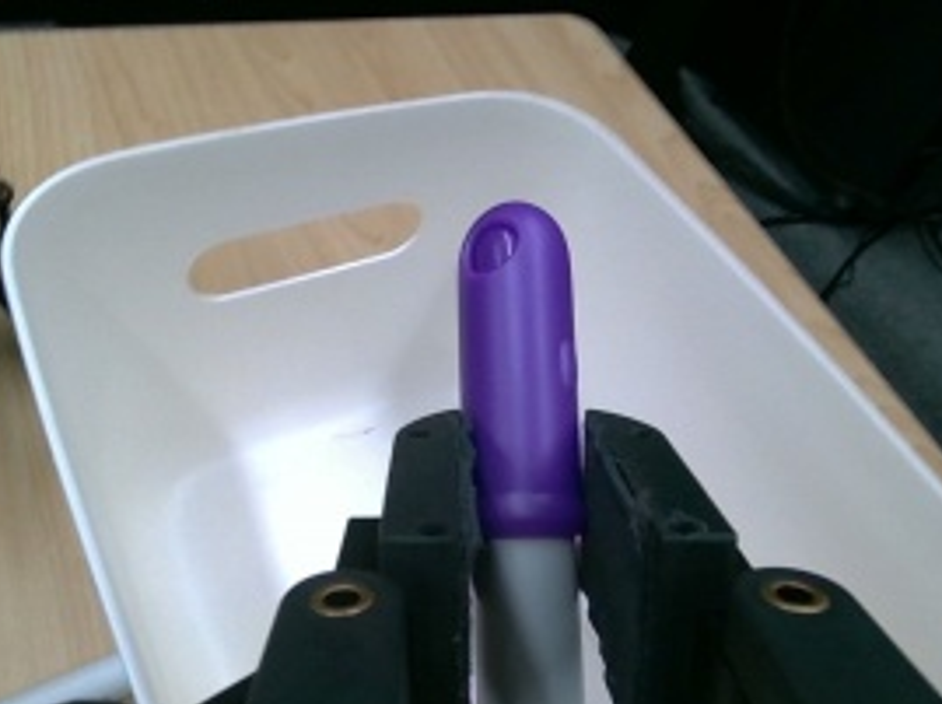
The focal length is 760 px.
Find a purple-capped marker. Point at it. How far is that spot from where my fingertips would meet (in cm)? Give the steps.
Where the fingertips would meet: pixel (521, 465), depth ≈ 11.2 cm
Purple-capped marker: pixel (516, 257), depth ≈ 11.6 cm
Forward = object depth - fingertip depth = 11.6 - 11.2 = 0.4 cm
Right of the fingertips ≈ 0.0 cm
Down from the fingertips ≈ -3.1 cm
Total distance = sqrt(forward^2 + right^2 + down^2) = sqrt(0.4^2 + 0.0^2 + (-3.1)^2) = 3.1 cm
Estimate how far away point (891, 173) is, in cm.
147.5
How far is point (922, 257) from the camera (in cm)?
165.7
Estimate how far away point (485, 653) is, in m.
0.10
